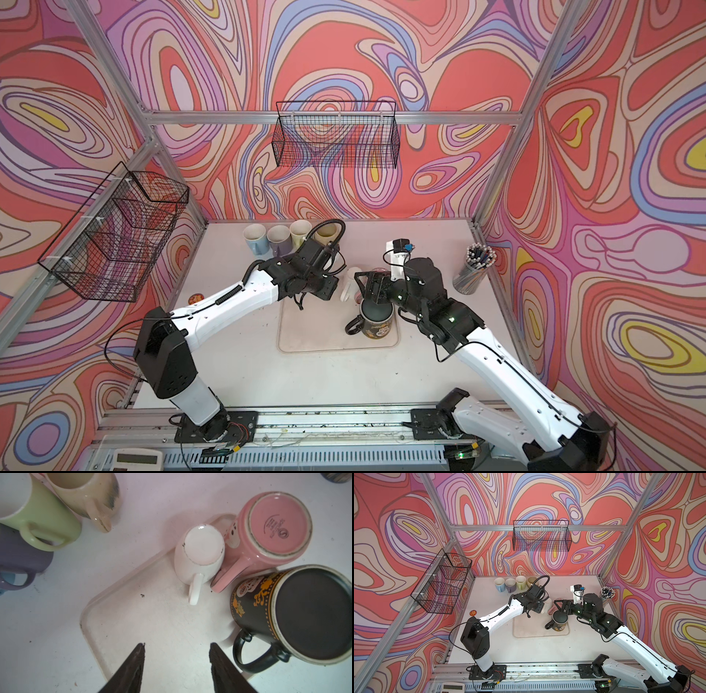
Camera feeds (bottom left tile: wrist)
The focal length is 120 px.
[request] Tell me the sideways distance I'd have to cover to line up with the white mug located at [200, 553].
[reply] 1.2 inches right
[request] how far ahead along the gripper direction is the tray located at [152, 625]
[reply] 4.7 inches
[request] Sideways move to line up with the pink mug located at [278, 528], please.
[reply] 4.8 inches right
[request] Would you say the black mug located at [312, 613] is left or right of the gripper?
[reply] right
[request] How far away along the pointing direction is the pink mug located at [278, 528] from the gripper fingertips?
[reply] 3.7 inches
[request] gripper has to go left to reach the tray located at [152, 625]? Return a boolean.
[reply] true
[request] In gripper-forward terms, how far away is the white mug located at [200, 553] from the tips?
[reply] 3.6 inches
